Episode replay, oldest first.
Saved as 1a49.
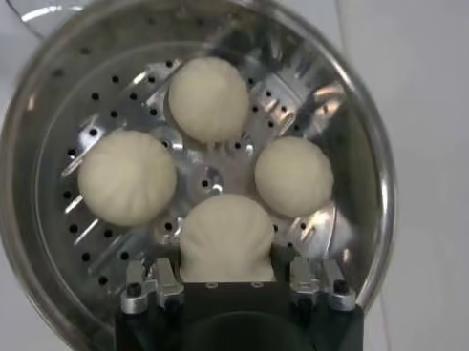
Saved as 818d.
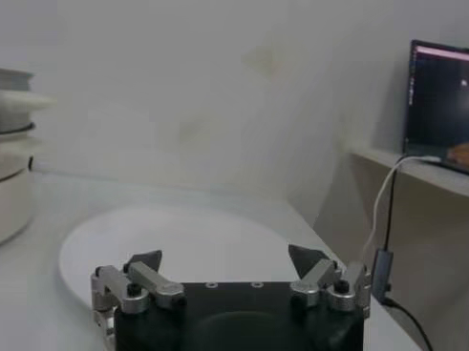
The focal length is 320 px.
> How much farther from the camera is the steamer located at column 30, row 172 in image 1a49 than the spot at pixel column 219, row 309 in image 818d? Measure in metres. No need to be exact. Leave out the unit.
0.07
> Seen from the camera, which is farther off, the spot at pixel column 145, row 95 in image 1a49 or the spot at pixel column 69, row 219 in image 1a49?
spot at pixel column 145, row 95 in image 1a49
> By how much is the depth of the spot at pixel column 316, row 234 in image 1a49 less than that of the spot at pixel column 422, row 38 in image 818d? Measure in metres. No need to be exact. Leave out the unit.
0.45
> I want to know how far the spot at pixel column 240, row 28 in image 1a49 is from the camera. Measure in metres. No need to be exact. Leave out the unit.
0.29
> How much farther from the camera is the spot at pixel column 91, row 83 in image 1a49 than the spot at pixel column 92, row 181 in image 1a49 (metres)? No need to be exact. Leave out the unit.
0.04
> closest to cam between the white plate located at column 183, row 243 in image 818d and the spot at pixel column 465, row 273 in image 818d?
white plate located at column 183, row 243 in image 818d
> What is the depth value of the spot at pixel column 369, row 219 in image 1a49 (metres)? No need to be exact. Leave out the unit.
0.28
